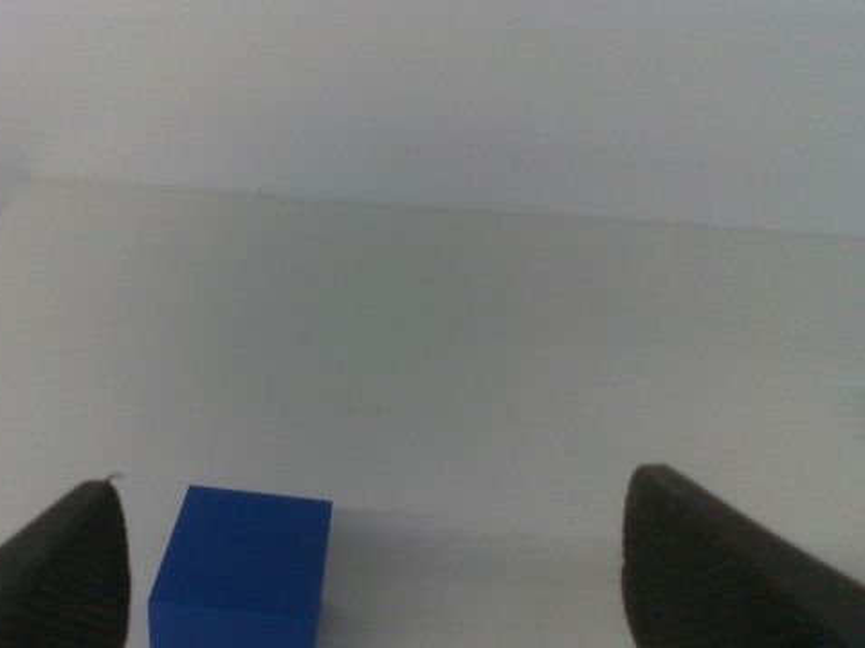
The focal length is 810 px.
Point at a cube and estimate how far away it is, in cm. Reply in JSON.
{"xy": [242, 566], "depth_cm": 25.7}
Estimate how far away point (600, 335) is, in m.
0.487
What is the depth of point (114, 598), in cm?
11.1
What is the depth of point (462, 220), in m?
0.610
